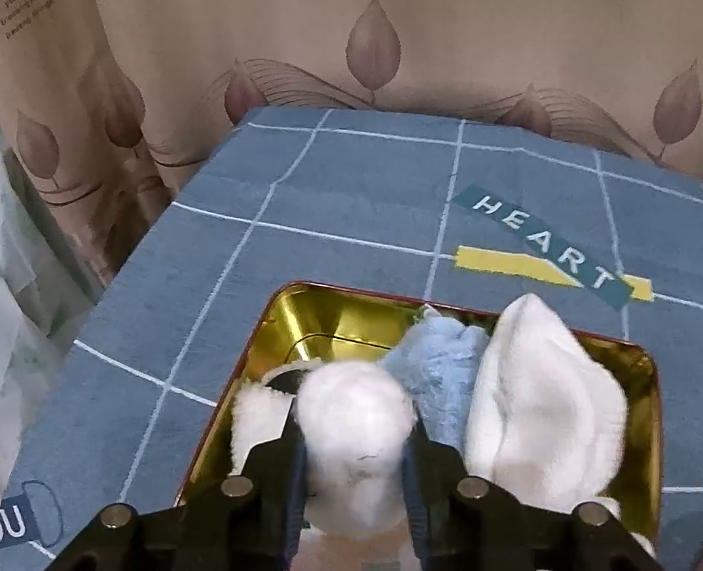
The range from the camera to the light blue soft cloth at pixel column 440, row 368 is 14 centimetres.
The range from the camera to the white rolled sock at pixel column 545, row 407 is 11 centimetres.
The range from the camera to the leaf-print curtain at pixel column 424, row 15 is 27 centimetres.
